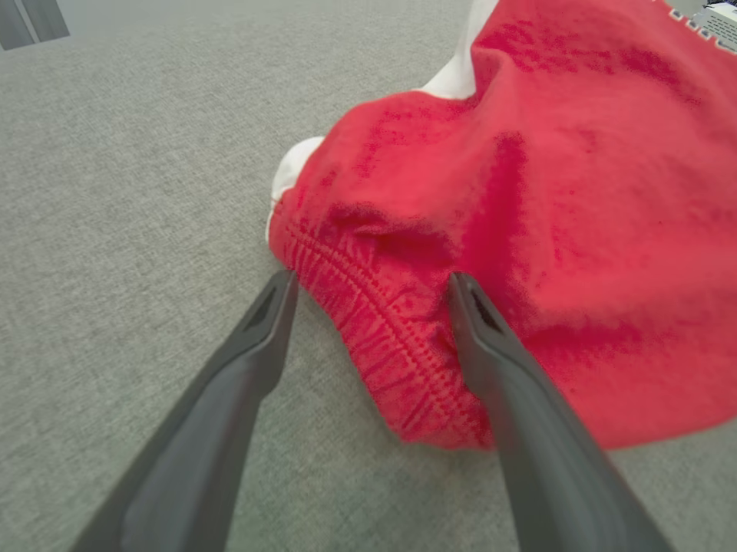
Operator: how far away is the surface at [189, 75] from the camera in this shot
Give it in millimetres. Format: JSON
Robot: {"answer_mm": 198}
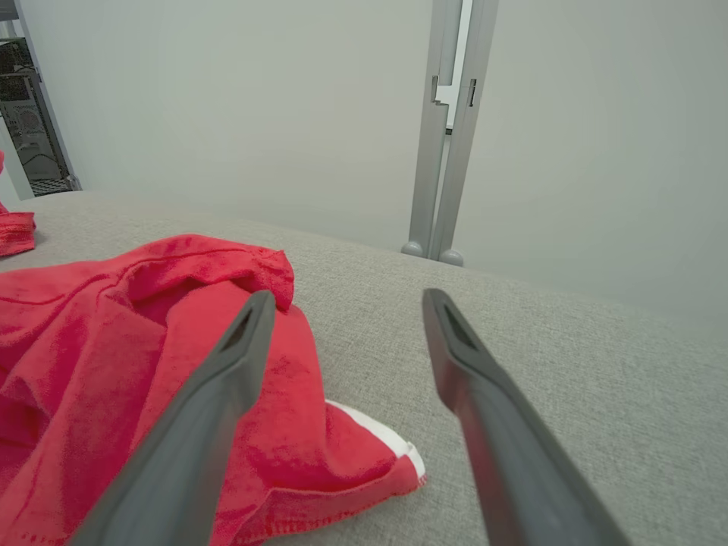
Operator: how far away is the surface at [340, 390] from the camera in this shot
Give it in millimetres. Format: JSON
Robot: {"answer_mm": 204}
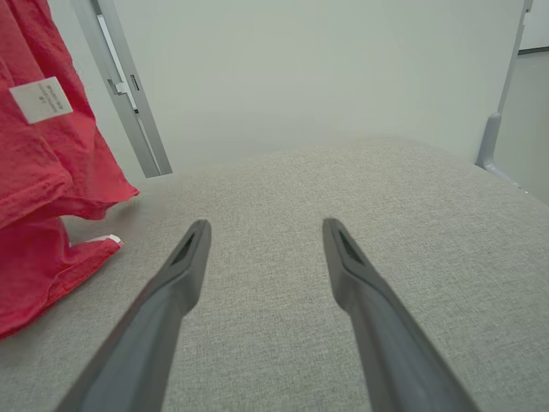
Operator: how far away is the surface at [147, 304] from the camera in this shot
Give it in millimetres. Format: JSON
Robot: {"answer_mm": 69}
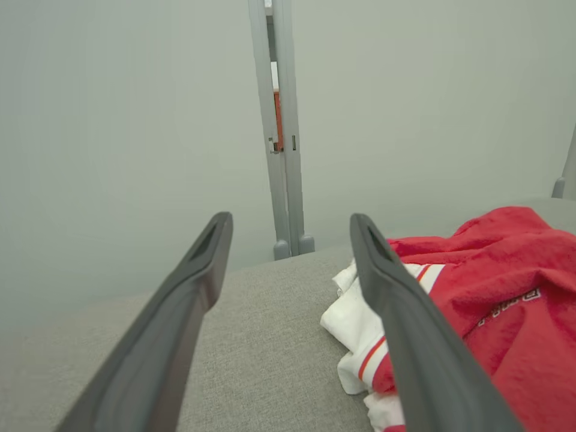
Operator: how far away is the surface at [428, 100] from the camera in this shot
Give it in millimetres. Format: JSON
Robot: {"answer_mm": 715}
